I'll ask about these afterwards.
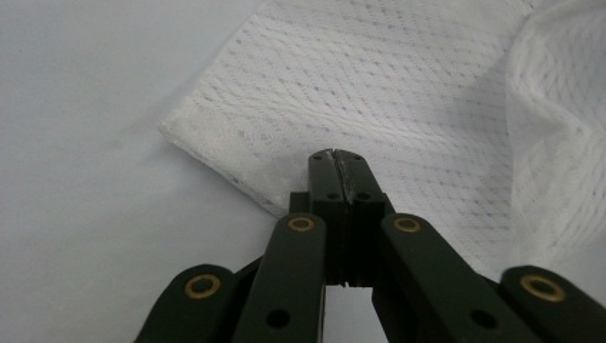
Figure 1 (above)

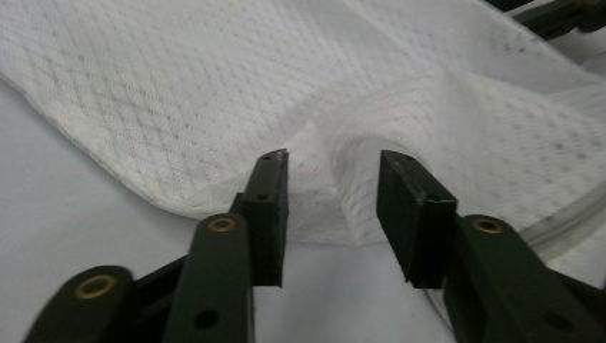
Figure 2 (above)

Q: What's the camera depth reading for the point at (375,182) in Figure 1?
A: About 3.2 inches.
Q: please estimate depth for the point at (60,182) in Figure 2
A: About 4.6 inches.
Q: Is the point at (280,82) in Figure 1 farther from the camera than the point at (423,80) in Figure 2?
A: No.
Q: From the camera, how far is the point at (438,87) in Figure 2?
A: About 6.5 inches.
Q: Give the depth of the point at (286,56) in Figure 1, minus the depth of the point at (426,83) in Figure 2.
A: -1.7 inches.
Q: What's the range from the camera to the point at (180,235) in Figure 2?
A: About 4.2 inches.
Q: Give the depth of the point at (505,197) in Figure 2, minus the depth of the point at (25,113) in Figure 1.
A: 2.8 inches.
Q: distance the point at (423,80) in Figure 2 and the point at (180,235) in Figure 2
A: About 5.6 inches.
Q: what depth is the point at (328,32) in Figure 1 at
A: About 5.1 inches.
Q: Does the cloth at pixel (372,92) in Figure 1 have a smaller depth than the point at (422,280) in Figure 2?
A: No.
